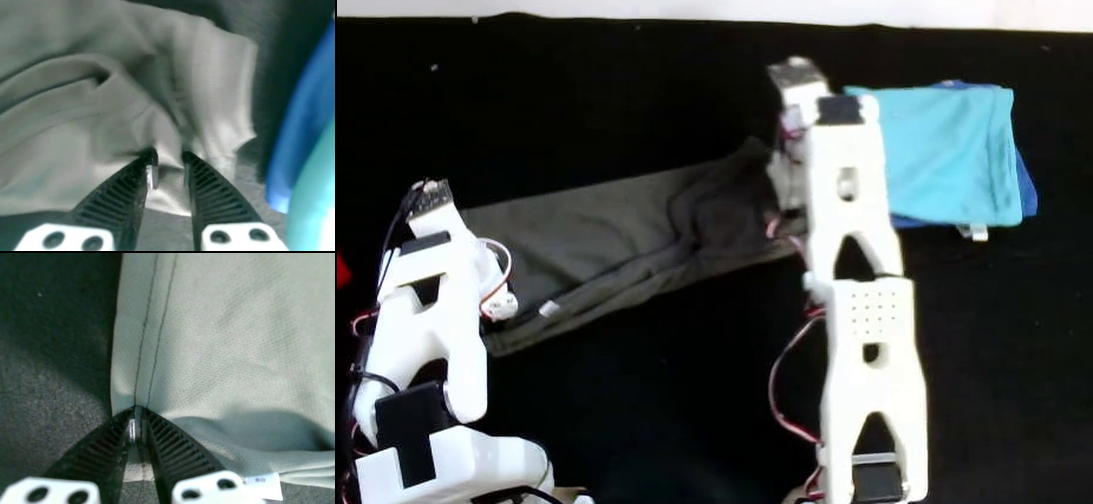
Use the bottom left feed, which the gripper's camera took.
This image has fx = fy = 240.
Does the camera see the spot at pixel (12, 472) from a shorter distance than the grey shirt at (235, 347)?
nope
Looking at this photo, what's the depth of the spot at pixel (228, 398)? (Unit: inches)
around 5.5 in
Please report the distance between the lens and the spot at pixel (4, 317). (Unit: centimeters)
around 12.2 cm
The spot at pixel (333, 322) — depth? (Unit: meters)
around 0.129 m
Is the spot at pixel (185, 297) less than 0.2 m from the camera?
yep
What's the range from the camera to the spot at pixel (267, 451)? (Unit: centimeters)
around 15.2 cm
